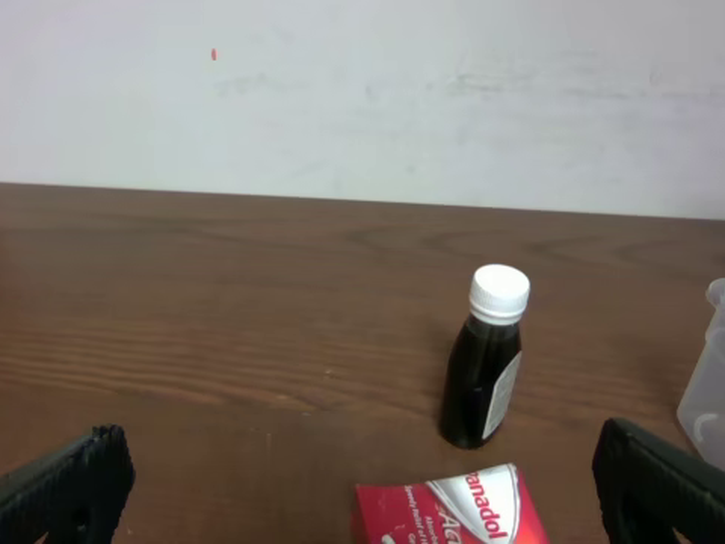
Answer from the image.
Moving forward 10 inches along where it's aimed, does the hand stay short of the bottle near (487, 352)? Nope.
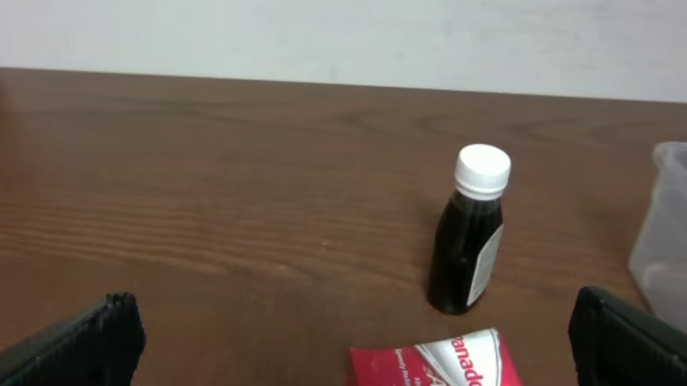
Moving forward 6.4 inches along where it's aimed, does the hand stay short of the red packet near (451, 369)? Nope.
